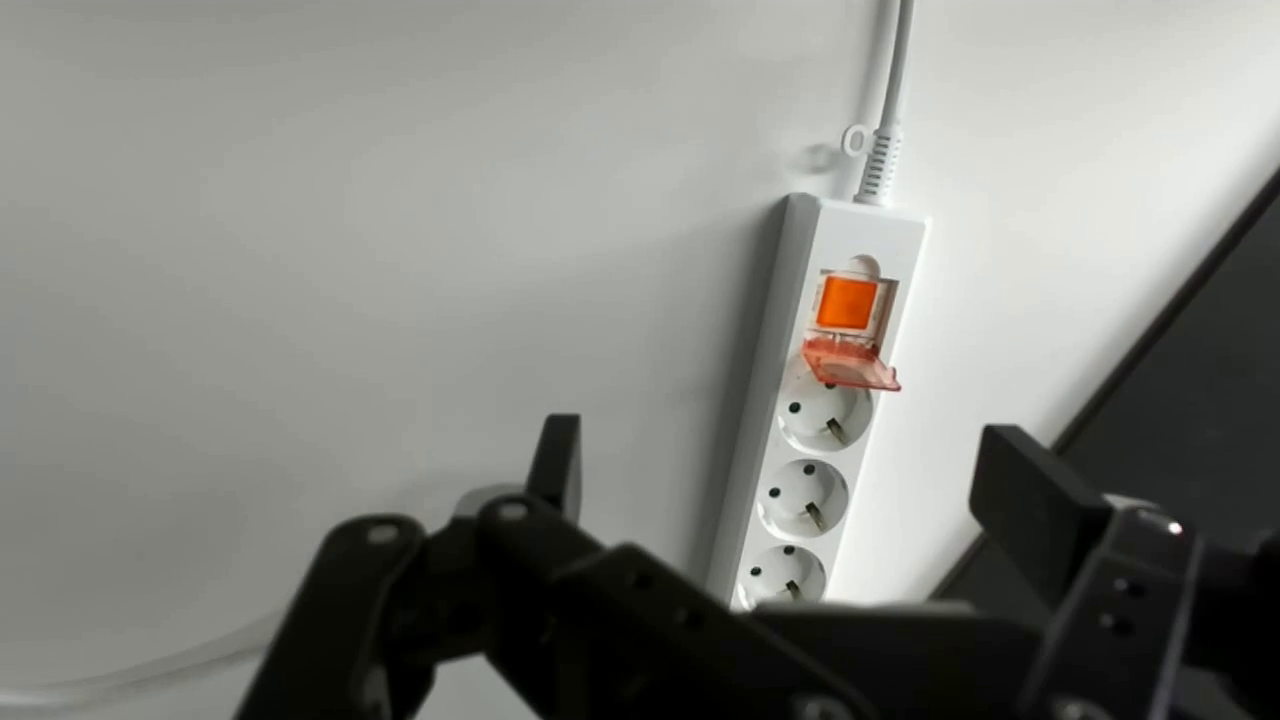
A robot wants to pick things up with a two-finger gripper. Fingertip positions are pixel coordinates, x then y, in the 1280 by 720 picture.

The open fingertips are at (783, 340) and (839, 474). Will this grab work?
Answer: No

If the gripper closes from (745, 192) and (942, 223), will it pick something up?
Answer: No

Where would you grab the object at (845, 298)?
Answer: [[734, 401], [888, 418]]

